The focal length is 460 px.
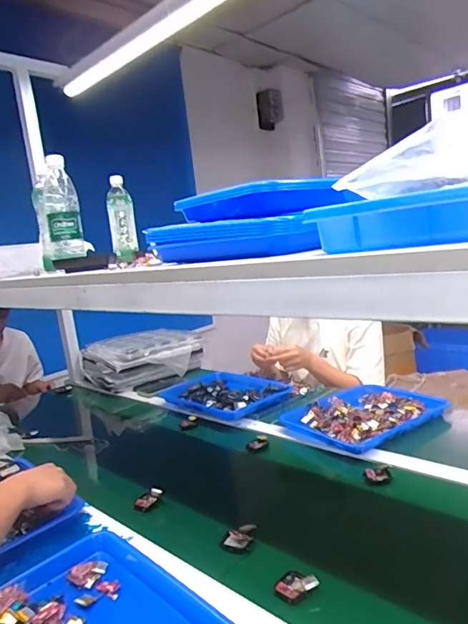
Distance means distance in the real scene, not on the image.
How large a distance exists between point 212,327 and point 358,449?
176.2 centimetres

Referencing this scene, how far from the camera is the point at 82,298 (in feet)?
2.228

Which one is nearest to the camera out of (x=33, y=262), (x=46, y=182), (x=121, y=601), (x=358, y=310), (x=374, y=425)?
(x=358, y=310)

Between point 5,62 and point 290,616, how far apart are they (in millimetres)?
1284

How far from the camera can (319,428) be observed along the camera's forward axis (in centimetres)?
97.5

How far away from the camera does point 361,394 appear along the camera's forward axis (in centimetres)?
113.1

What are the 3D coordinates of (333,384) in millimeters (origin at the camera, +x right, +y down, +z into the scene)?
(275, 201, 1286)

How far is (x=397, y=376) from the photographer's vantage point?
2458 millimetres

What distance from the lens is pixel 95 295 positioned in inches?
25.83

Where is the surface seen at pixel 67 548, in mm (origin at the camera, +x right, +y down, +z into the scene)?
(-240, 341, 669)

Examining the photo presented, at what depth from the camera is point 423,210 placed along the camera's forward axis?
37.8cm

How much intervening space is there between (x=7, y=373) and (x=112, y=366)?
2.427ft

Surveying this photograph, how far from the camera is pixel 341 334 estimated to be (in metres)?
1.316

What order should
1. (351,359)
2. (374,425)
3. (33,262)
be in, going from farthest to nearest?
(351,359) > (33,262) > (374,425)

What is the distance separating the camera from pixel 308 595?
56.7cm

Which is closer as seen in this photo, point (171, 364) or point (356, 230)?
point (356, 230)

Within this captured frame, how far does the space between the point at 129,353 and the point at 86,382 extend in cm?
21.1

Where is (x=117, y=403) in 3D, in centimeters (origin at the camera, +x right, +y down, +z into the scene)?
(-36.3, 28.5, 144.8)

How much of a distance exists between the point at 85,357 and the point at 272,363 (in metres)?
0.665

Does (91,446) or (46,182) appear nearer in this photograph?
(46,182)

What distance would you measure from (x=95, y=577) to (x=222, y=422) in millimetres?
515

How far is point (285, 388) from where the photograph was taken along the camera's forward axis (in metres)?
1.186

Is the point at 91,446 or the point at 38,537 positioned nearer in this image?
the point at 38,537
